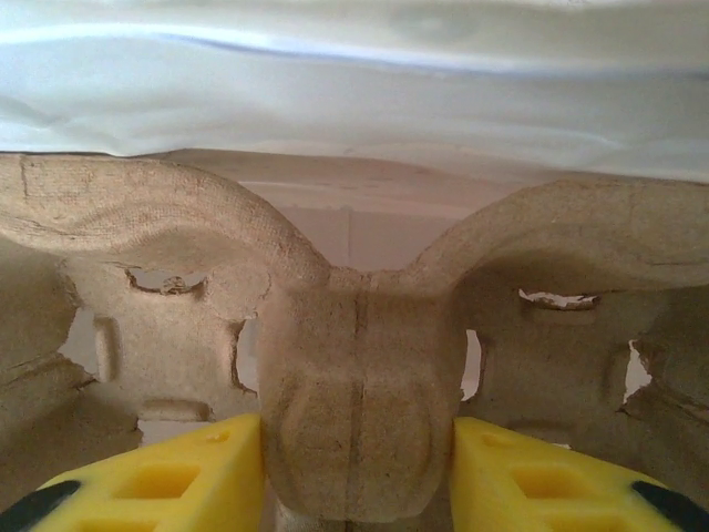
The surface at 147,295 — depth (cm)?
9.5 centimeters

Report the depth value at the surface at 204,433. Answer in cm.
8.0 centimeters

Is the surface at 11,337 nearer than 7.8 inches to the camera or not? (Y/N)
Y

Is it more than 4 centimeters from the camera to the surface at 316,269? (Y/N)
Y

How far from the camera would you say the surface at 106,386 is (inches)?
4.0 inches

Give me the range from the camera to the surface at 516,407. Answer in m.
0.098 meters

